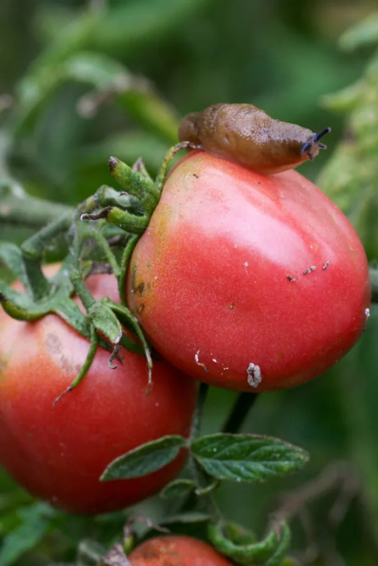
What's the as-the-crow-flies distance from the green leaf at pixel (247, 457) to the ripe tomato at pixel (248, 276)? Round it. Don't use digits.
Six centimetres
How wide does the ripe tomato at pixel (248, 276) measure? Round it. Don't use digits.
Seven centimetres
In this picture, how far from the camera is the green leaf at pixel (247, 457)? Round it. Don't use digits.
Thirty-four centimetres
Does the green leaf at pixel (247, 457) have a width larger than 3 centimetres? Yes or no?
No
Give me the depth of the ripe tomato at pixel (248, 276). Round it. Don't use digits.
Thirty-one centimetres
